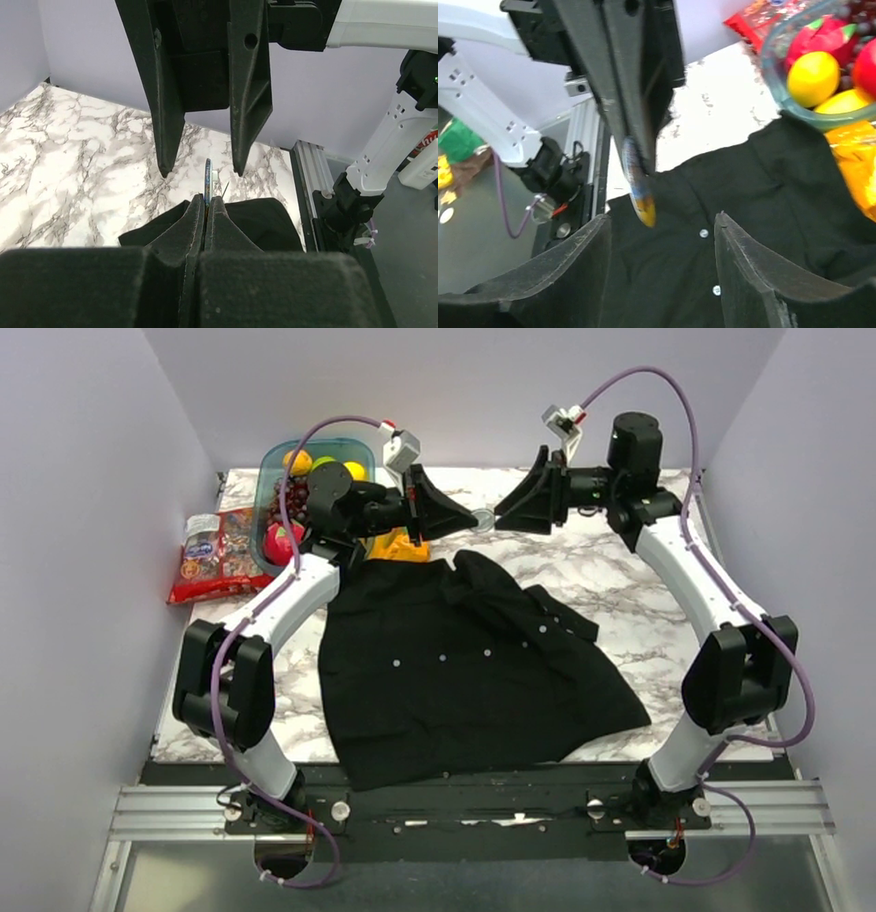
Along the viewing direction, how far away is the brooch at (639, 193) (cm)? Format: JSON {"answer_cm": 15.2}
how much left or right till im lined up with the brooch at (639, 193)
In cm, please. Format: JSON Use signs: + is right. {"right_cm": -1.0}
